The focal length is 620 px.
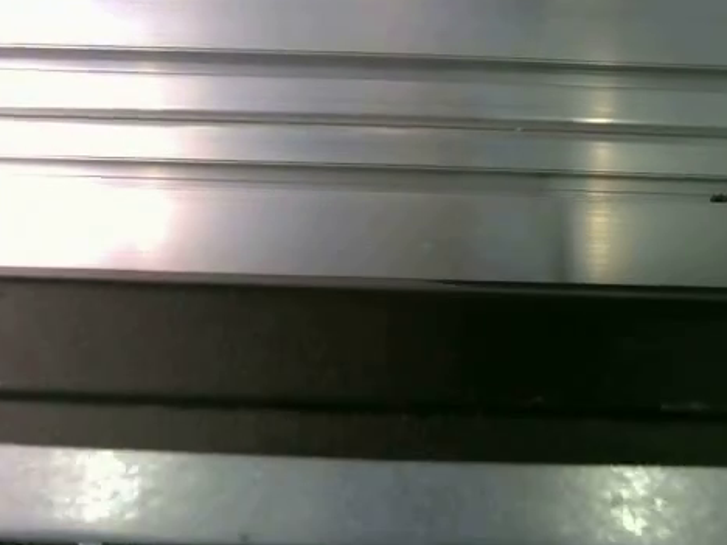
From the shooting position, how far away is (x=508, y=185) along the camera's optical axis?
22.2 centimetres

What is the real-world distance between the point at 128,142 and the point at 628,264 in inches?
7.40

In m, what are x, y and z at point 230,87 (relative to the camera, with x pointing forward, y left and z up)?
(0.220, 0.048, 0.066)

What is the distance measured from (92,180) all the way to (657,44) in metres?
0.212

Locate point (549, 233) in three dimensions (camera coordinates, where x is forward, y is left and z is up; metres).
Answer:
(0.223, -0.068, 0.014)

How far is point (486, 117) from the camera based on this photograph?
0.218 metres

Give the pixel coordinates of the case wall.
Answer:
[387, 348]

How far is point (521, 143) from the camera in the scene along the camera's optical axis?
218 millimetres

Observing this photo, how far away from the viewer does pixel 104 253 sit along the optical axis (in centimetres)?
22.9

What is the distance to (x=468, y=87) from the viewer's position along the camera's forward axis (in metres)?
0.218

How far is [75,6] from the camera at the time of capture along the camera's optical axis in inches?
8.63

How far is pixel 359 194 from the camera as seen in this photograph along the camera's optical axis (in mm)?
224

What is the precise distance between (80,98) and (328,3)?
0.096 metres

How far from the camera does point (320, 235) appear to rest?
0.226m

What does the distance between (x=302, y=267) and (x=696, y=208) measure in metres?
0.146
